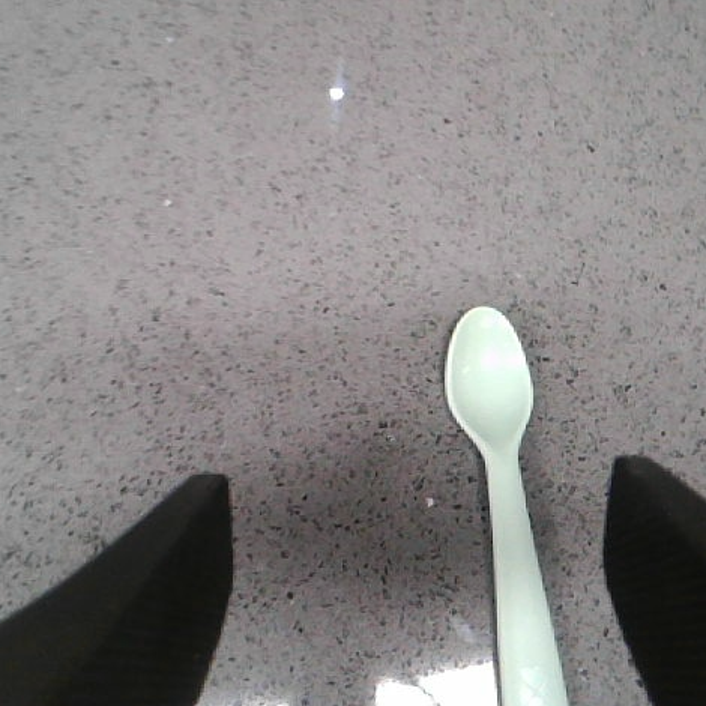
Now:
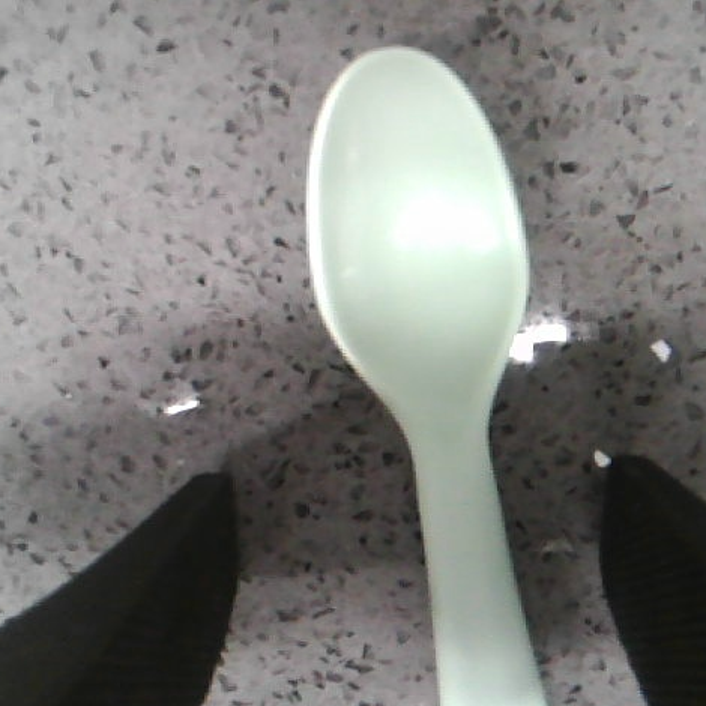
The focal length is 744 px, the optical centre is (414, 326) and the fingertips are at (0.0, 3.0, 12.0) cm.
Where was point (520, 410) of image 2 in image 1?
[529, 460]
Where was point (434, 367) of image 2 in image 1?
[494, 426]
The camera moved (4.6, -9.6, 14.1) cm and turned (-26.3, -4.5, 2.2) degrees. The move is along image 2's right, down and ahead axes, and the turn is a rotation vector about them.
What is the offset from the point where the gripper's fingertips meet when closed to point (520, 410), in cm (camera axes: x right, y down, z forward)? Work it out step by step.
In image 1: (529, 460)
Lens distortion: small
Without the rotation = (529, 460) rotated by (26.3, 4.5, -2.2) degrees = (593, 105)
Disparity in y = 105 - 410 = -305 px
Pixels from centre = 105 - 326 = -221 px
Depth = (focal length · move down - pixels from centre · move ahead) / disparity = (744 · (-9.6) - (-221) · 14.1) / (-305) = (-7142.4 - (-3116.1)) / (-305) = -4026.3 / (-305) = 13.2 cm
Right of the camera = (x - centre x) · depth / focal length = (520 - 414) · 13.2 / 744 = 1.9 cm
Down from the camera = (y - centre y) · depth / focal length = (410 - 326) · 13.2 / 744 = 1.5 cm
Offset = (right, down, depth) - fingertips = (1.9, 1.5, 13.2) - (0.0, 3.0, 12.0) = (1.9, -1.5, 1.2) cm
Between the fingers? no
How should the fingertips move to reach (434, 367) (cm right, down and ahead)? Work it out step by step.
In image 1: (494, 426)
Lens distortion: small
Without the rotation = (494, 426) rotated by (26.3, 4.5, -2.2) degrees = (557, 69)
Disparity in y = 69 - 367 = -298 px
Pixels from centre = 69 - 326 = -257 px
Depth = (focal length · move down - pixels from centre · move ahead) / disparity = (744 · (-9.6) - (-257) · 14.1) / (-298) = (-7142.4 - (-3623.7)) / (-298) = -3518.7 / (-298) = 11.8 cm
Right of the camera = (x - centre x) · depth / focal length = (434 - 414) · 11.8 / 744 = 0.3 cm
Down from the camera = (y - centre y) · depth / focal length = (367 - 326) · 11.8 / 744 = 0.7 cm
Offset = (right, down, depth) - fingertips = (0.3, 0.7, 11.8) - (0.0, 3.0, 12.0) = (0.3, -2.3, -0.2) cm
Between the fingers? no
